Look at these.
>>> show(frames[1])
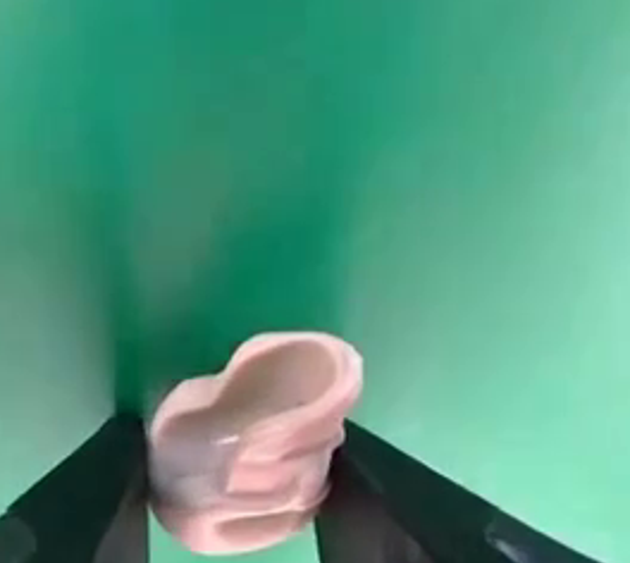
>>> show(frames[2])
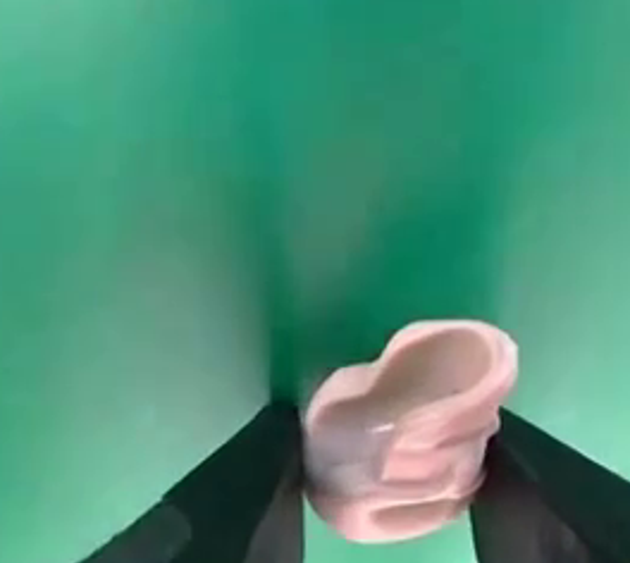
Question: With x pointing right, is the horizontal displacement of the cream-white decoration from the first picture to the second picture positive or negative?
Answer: Positive

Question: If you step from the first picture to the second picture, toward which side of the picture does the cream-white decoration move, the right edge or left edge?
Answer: Right edge

